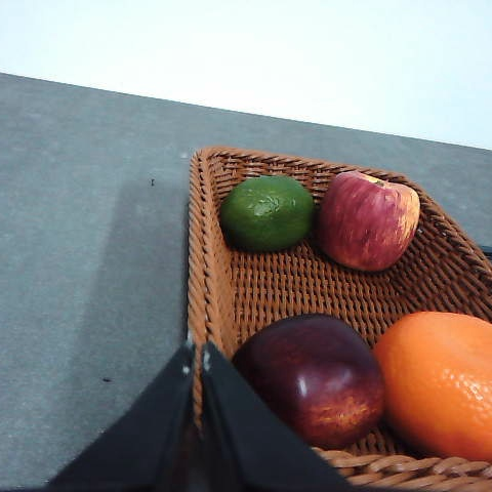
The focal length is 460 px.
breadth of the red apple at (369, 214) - 6.8 cm
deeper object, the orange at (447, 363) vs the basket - The basket
